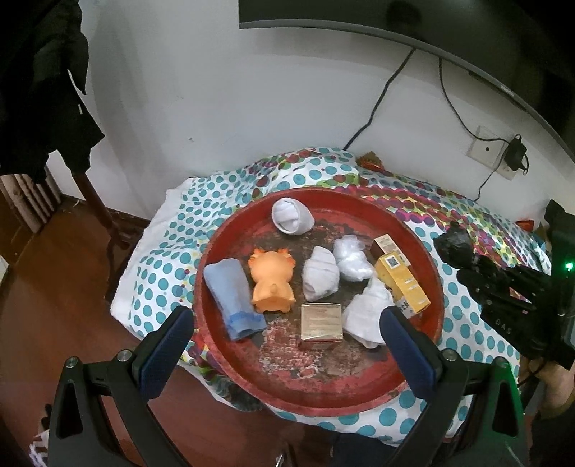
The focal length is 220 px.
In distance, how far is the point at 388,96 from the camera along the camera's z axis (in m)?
0.347

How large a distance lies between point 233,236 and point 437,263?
13.59 inches

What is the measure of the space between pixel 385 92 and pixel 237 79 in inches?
13.04

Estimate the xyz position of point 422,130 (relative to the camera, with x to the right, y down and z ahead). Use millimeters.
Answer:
(299, -249, 375)

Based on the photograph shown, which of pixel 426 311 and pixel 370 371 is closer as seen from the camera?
pixel 370 371

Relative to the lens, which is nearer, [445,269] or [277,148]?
[445,269]

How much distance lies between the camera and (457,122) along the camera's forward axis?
318 millimetres

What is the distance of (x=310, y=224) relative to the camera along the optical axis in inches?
13.26

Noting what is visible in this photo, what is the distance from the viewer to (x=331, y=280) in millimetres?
263

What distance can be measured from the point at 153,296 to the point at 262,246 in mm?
264

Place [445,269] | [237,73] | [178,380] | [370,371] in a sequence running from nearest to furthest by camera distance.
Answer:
1. [370,371]
2. [445,269]
3. [237,73]
4. [178,380]

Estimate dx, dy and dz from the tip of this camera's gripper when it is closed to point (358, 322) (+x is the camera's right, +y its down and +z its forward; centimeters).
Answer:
(8.1, 5.4, 9.8)

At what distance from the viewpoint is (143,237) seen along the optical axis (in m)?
0.516

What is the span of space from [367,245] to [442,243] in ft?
0.478

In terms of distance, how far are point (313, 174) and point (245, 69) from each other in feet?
0.987

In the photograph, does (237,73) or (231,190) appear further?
(231,190)

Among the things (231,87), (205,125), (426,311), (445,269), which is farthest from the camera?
(205,125)

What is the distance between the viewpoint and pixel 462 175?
1.325 feet

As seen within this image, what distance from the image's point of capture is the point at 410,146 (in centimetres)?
41.4

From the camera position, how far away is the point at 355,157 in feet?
1.598

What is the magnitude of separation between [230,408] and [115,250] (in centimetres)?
90.1

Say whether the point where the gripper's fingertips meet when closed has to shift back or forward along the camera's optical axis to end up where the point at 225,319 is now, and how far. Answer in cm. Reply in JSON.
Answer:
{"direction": "forward", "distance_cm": 10.0}

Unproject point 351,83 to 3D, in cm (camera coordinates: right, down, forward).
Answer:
(13.3, -33.0, 35.3)

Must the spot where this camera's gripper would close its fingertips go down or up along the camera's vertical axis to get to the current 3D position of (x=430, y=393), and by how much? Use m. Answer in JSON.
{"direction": "down", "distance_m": 0.019}

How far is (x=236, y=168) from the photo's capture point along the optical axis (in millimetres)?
626

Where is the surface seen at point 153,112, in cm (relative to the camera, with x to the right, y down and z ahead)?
(-42.2, -41.7, 51.7)

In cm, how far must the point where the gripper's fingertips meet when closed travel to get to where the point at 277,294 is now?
10.7
